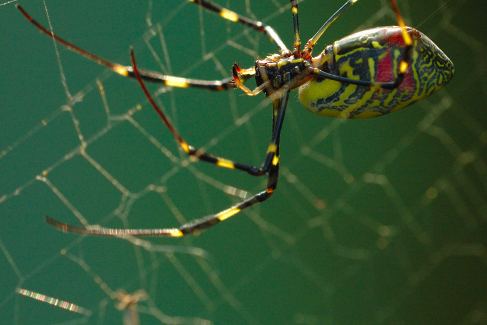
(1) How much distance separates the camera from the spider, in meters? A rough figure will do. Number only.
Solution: 0.06
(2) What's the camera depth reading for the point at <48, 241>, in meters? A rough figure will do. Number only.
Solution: 0.07
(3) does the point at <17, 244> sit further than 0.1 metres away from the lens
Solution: No.
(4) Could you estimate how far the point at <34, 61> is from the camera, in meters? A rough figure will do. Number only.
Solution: 0.07
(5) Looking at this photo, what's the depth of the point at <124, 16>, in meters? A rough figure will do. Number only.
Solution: 0.08
